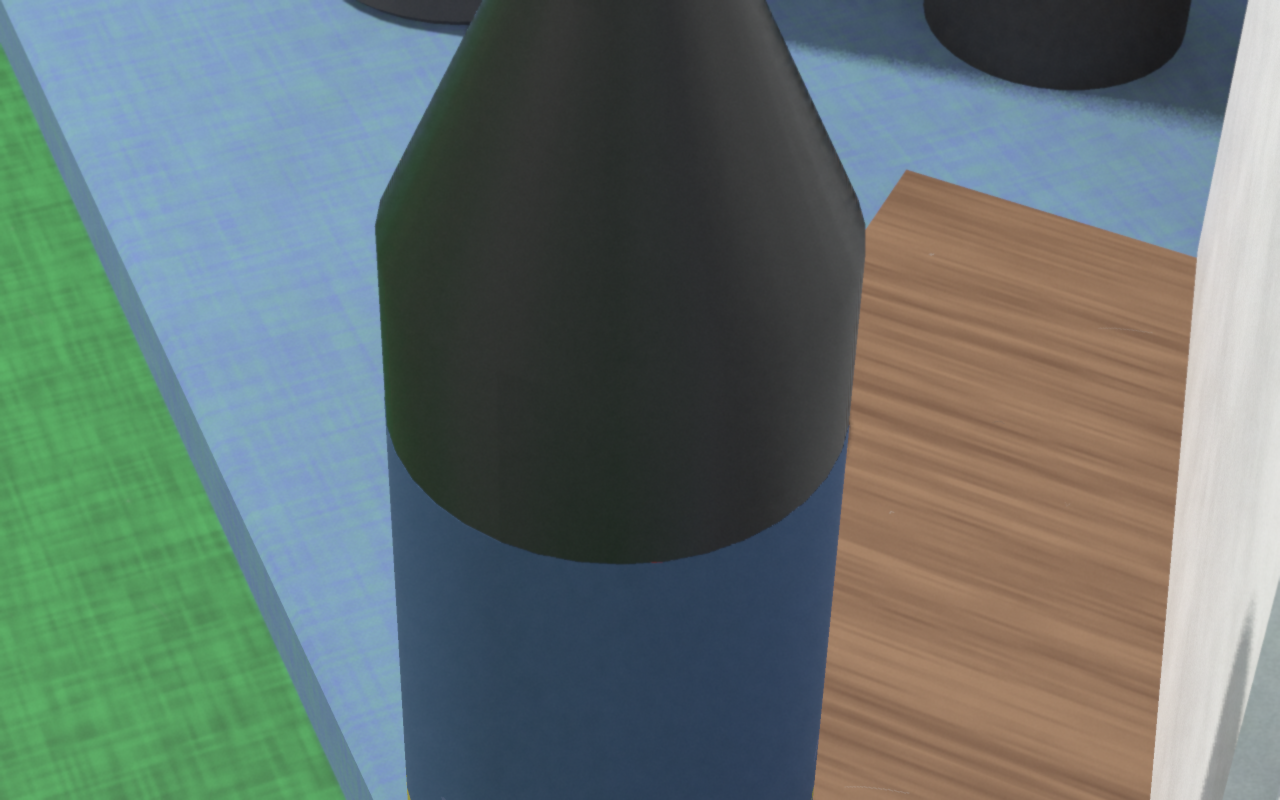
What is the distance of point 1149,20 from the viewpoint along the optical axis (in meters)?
0.764

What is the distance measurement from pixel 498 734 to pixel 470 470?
59 mm

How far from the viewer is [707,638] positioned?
0.439m

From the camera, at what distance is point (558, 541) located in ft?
1.384

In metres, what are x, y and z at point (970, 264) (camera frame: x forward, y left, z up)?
(0.713, -0.085, 0.035)

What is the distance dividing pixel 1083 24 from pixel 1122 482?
16.0 centimetres

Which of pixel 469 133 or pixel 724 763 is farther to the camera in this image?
pixel 724 763

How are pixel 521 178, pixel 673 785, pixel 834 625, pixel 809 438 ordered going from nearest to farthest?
1. pixel 521 178
2. pixel 809 438
3. pixel 673 785
4. pixel 834 625

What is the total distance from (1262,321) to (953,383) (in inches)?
7.72

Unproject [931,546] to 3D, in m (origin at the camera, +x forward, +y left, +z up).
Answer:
(0.638, -0.067, -0.034)

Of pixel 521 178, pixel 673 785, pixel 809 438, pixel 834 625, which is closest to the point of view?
pixel 521 178

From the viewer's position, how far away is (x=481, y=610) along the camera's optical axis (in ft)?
1.444

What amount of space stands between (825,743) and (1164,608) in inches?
3.50

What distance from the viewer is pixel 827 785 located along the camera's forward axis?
0.585 meters

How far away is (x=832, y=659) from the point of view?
0.611 metres

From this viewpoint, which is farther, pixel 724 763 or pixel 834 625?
pixel 834 625

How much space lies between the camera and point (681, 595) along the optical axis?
430 millimetres

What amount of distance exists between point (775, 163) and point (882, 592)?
24.3 centimetres

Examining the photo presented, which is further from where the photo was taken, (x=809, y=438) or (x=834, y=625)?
(x=834, y=625)

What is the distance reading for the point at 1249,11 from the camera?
656 millimetres

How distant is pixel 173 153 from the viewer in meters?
0.743

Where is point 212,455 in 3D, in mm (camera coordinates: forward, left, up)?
(661, 102, -13)

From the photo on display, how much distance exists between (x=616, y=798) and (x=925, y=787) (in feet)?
0.460
